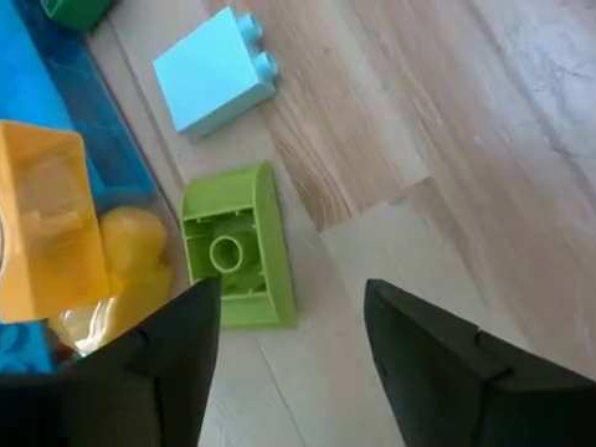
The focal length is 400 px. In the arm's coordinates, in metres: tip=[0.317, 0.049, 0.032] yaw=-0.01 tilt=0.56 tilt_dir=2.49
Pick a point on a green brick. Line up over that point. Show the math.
Green brick: at (237, 255)
Spot straight below the gripper: (338, 272)
Gap right in the picture ≈ -0.031 m
Gap up in the picture ≈ 0.007 m
Picture right, in the arm's axes = (cos(yaw), sin(yaw)) = (cos(-0.01), sin(-0.01)) = (1.000, -0.010)
Picture up, in the arm's axes = (-sin(yaw), cos(yaw)) = (0.010, 1.000)
Move = gap right * picture right + gap up * picture up = -0.031 * (1.000, -0.010) + 0.007 * (0.010, 1.000) = (-0.031, 0.007) m
Target = tip + move = (0.317, 0.049) + (-0.031, 0.007) = (0.286, 0.056) m
Distance to move = sqrt((-0.031)^2 + 0.007^2) = 0.032 m
Lined up already (within 0.02 m)? 0.032 >= 0.02, so no
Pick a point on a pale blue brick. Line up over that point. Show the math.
Pale blue brick: at (215, 71)
Spot straight below the gripper: (338, 272)
Gap right in the picture ≈ -0.043 m
Gap up in the picture ≈ 0.074 m
Picture right, in the arm's axes = (cos(yaw), sin(yaw)) = (cos(-0.01), sin(-0.01)) = (1.000, -0.010)
Picture up, in the arm's axes = (-sin(yaw), cos(yaw)) = (0.010, 1.000)
Move = gap right * picture right + gap up * picture up = -0.043 * (1.000, -0.010) + 0.074 * (0.010, 1.000) = (-0.042, 0.074) m
Target = tip + move = (0.317, 0.049) + (-0.042, 0.074) = (0.275, 0.123) m
Distance to move = sqrt((-0.042)^2 + 0.074^2) = 0.085 m
Lined up already (within 0.02 m)? 0.085 >= 0.02, so no
